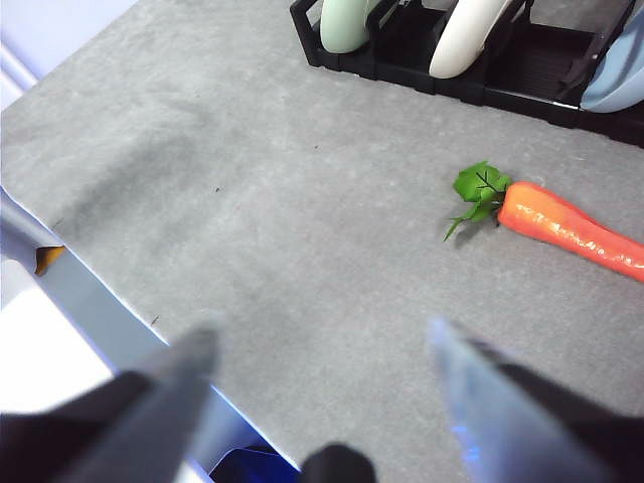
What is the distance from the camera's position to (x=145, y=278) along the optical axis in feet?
1.53

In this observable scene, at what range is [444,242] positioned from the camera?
40.2cm

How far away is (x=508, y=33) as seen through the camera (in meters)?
0.49

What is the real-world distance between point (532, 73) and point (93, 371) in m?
0.53

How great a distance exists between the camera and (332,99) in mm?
548

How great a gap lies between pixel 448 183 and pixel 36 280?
18.53 inches

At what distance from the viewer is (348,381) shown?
358 millimetres

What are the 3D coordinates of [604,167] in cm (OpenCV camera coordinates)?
(24.2, -6.4, 40.3)

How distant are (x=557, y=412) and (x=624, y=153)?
407mm

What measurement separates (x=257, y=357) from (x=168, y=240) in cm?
17.9

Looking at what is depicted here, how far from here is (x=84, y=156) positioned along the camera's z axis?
24.03 inches

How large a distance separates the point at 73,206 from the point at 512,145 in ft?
1.67

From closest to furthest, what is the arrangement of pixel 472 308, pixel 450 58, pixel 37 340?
pixel 472 308 < pixel 450 58 < pixel 37 340

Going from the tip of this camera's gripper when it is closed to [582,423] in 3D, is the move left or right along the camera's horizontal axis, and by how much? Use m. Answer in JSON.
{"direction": "right", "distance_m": 0.041}

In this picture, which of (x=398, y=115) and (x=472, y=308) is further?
(x=398, y=115)

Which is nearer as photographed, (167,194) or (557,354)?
(557,354)

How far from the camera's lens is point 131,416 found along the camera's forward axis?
0.262 feet

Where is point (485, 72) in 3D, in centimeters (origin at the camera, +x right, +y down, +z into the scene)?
(15.9, -17.2, 46.7)

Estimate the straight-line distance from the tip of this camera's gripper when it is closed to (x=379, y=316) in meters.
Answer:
0.25

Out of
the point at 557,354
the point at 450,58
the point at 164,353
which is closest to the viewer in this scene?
the point at 164,353

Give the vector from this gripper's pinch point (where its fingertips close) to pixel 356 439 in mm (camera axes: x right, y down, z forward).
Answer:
(20, 120, 201)

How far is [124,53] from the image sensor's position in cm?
73.5

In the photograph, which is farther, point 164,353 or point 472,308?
point 472,308

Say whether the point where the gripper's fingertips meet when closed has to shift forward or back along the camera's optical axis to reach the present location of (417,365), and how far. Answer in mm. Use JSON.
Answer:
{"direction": "forward", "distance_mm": 217}

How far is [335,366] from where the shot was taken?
1.203 feet

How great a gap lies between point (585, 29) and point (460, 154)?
0.21 m

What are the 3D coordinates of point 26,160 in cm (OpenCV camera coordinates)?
(-42.7, -11.2, 64.2)
